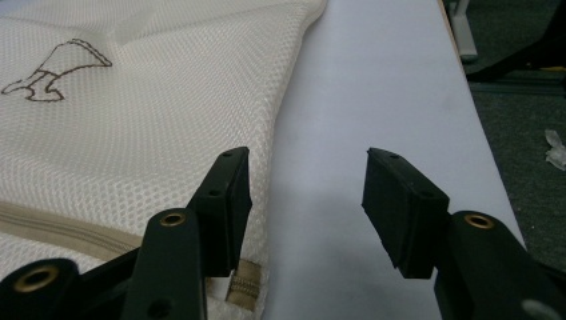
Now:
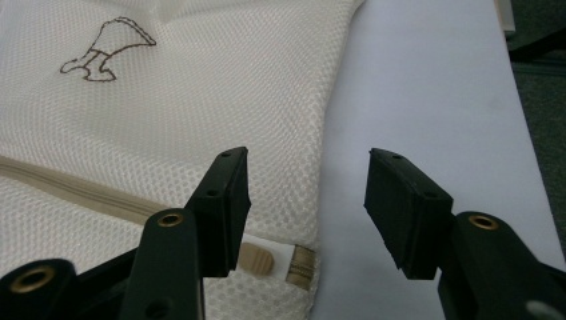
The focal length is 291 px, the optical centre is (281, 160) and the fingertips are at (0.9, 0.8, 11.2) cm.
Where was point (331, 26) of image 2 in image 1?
[281, 35]
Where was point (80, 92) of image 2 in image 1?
[20, 112]
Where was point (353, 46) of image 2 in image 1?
[306, 56]
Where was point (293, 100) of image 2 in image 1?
[241, 108]
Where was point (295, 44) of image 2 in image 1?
[246, 55]
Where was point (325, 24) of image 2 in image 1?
[274, 34]
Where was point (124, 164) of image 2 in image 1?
[57, 183]
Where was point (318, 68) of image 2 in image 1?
[265, 74]
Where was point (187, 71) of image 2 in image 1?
[141, 89]
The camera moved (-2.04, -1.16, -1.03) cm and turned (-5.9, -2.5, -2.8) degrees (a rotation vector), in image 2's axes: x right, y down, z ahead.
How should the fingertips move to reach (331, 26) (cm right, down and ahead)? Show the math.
In image 1: (281, 35)
Lens distortion: small
Corrected for the turn = (281, 35) rotated by (5.9, 2.5, 2.8) degrees = (301, -2)
Shift in x = 301 - 331 = -30 px
Pixels from centre = 301 - 281 = 20 px
Depth = (focal length * move right - pixels from centre * move ahead) / shift = (291 * (-2.04) - 20 * (-1.03)) / (-30) = (-593.64 - (-20.6)) / (-30) = -573.04 / (-30) = 19.1 cm
Right of the camera = (x - centre x) * depth / focal length = (331 - 281) * 19.1 / 291 = 3.3 cm
Down from the camera = (y - centre y) * depth / focal length = (26 - 160) * 19.1 / 291 = -8.8 cm
Offset = (right, down, depth) - fingertips = (3.3, -8.8, 19.1) - (0.9, 0.8, 11.2) = (2.4, -9.6, 7.9) cm
Between the fingers? no
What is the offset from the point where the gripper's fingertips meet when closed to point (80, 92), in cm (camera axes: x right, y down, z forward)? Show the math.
In image 1: (20, 112)
Lens distortion: small
Corrected for the turn = (20, 112) rotated by (5.9, 2.5, 2.8) degrees = (39, 71)
Shift in x = 39 - 80 = -41 px
Pixels from centre = 39 - 281 = -242 px
Depth = (focal length * move right - pixels from centre * move ahead) / shift = (291 * (-2.04) - (-242) * (-1.03)) / (-41) = (-593.64 - 249.26) / (-41) = -842.9 / (-41) = 20.6 cm
Right of the camera: about -14.4 cm
Down from the camera: about -4.9 cm
Offset = (right, down, depth) - fingertips = (-14.4, -4.9, 20.6) - (0.9, 0.8, 11.2) = (-15.3, -5.7, 9.4) cm
Between the fingers? no
